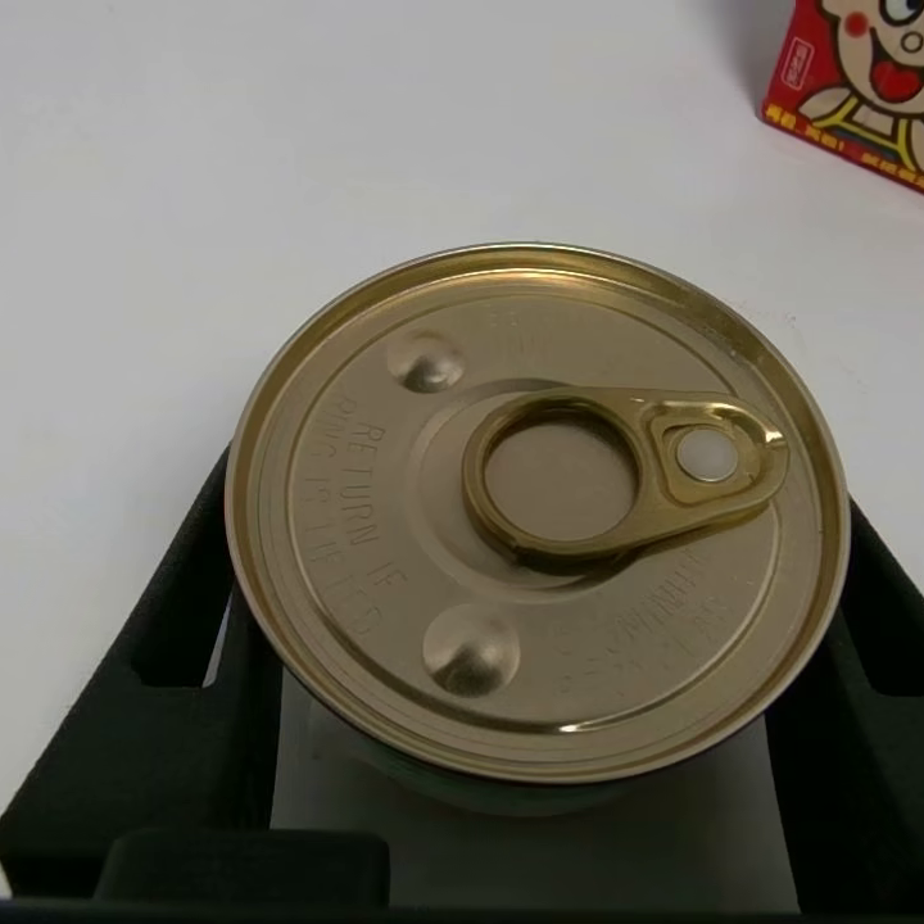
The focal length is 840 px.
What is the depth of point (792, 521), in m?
0.087
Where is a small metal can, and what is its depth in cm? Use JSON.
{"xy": [539, 515], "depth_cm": 8.6}
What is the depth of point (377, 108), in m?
0.183
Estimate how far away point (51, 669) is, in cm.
12.1
